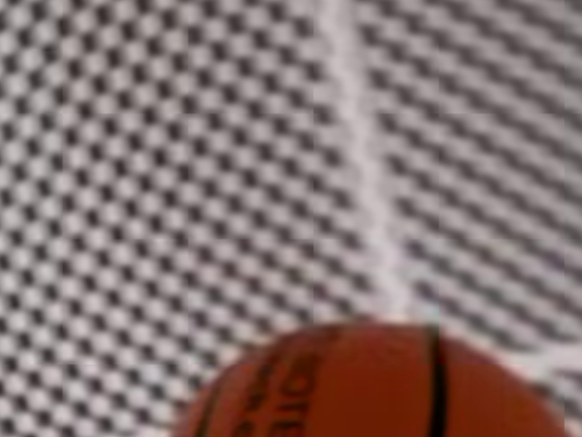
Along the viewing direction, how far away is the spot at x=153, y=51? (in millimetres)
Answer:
The spot at x=153, y=51 sits about 223 millimetres away.
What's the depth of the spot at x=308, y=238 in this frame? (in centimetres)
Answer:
I'd say 22 centimetres.
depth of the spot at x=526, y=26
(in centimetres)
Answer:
Its depth is about 21 centimetres.
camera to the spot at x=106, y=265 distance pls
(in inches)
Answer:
Estimated at 9 inches.
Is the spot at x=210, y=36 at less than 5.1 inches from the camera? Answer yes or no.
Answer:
No.
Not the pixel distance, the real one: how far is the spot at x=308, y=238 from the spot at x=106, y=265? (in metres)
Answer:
About 0.07 metres.
